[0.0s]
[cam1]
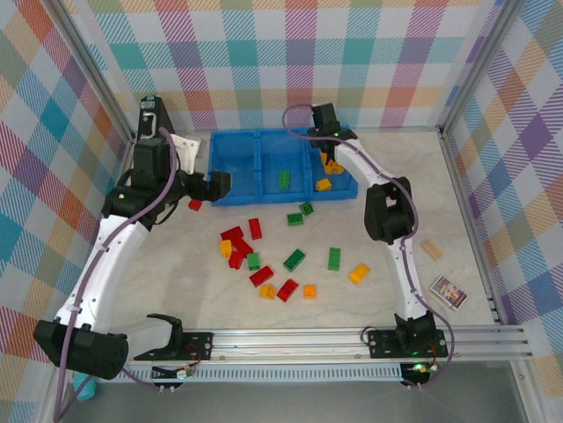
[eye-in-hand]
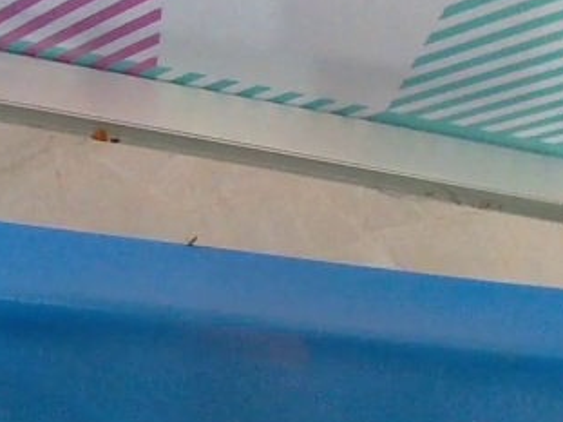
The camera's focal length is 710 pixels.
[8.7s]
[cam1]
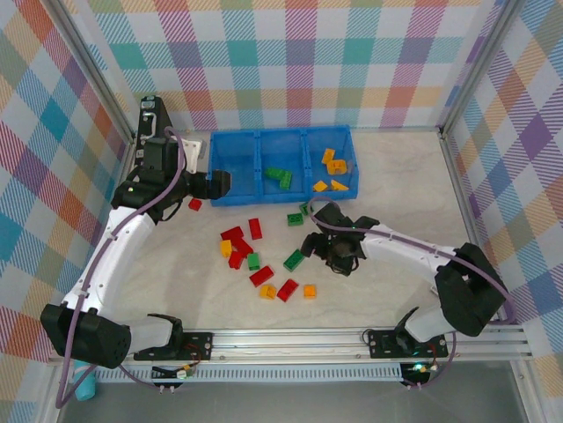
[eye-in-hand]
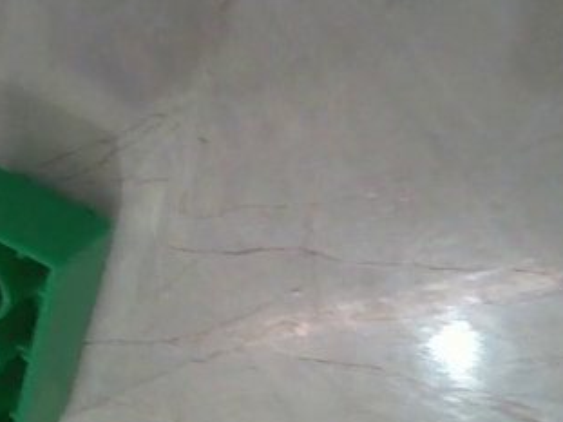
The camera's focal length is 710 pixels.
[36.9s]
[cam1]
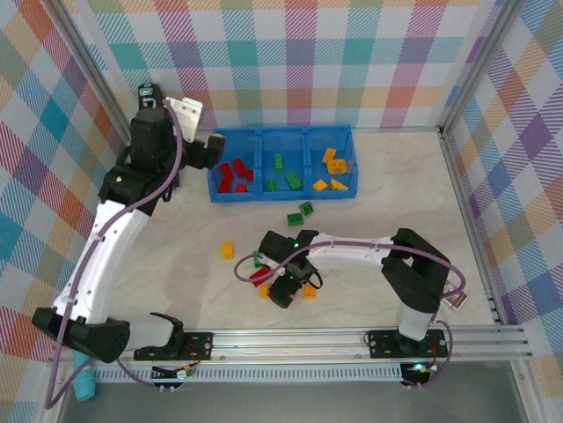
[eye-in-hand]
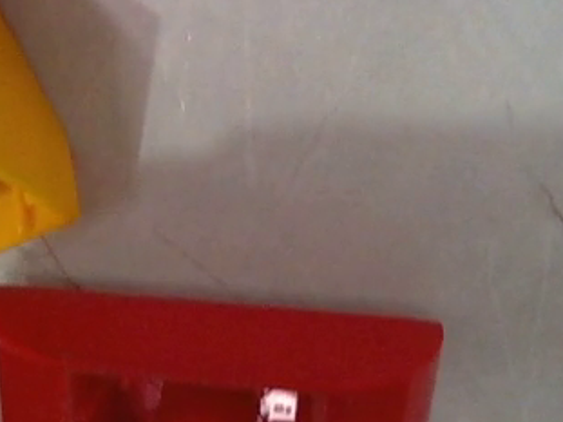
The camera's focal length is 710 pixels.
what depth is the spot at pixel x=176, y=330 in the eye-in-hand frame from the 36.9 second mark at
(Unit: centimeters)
9.1 cm.
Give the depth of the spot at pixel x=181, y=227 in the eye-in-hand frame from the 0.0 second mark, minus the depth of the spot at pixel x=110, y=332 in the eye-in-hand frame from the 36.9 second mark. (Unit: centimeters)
14.6 cm.
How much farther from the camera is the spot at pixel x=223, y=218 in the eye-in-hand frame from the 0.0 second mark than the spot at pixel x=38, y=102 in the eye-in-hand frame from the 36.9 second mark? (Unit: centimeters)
14.8 cm.
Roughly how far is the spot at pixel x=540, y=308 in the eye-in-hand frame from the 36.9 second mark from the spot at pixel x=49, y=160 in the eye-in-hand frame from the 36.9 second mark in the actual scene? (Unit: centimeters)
7.1 cm.
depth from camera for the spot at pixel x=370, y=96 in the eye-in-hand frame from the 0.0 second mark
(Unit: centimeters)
26.6 cm.
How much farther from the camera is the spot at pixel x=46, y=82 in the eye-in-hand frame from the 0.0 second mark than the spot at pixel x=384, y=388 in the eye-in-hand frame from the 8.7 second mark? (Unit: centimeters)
11.6 cm.
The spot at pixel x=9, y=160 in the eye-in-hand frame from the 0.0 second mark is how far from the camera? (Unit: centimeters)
23.7 cm.
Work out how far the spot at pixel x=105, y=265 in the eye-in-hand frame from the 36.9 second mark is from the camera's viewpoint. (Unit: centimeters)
10.4 cm.
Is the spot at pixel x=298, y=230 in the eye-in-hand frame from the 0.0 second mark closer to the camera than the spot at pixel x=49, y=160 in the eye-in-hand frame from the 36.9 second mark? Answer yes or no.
No.
